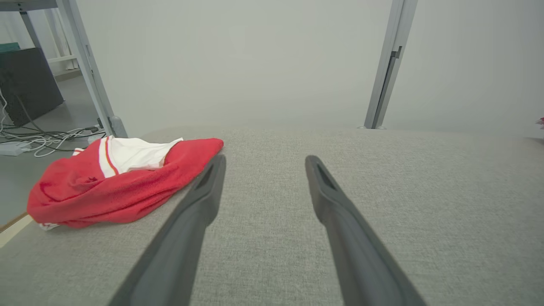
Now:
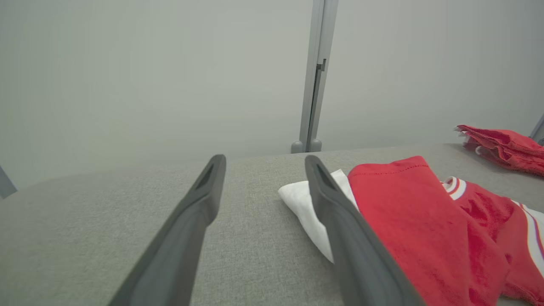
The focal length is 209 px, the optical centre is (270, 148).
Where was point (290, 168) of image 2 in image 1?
[362, 134]
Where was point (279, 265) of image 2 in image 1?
[355, 185]
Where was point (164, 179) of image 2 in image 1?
[259, 131]
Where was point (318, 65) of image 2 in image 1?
[392, 52]
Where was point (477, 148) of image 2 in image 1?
out of view
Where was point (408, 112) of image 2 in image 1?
[488, 106]
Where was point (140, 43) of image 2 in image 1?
[239, 30]
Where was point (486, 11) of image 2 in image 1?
out of view
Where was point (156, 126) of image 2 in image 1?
[241, 100]
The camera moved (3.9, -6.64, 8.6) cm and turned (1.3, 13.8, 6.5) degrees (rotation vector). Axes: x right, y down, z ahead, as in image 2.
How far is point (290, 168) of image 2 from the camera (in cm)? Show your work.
Match in image 1: (362, 134)
Lens distortion: small
Without the rotation = (362, 134) rotated by (-1.3, -13.8, -6.5) degrees = (305, 133)
Shift in y = 133 − 168 = -35 px
Pixels from centre = 133 − 148 = -15 px
Depth = (focal length × move down − pixels from centre × move ahead) ÷ shift = (209 × (-6.64) − (-15) × 8.6) ÷ (-35) = (-1387.76 − (-129)) ÷ (-35) = -1258.76 ÷ (-35) = 36.0 cm
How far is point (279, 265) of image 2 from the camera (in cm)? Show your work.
Match in image 1: (355, 185)
Lens distortion: small
Without the rotation = (355, 185) rotated by (-1.3, -13.8, -6.5) degrees = (304, 181)
Shift in y = 181 − 265 = -84 px
Pixels from centre = 181 − 148 = 33 px
Depth = (focal length × move down − pixels from centre × move ahead) ÷ shift = (209 × (-6.64) − 33 × 8.6) ÷ (-84) = (-1387.76 − 283.8) ÷ (-84) = -1671.56 ÷ (-84) = 19.9 cm
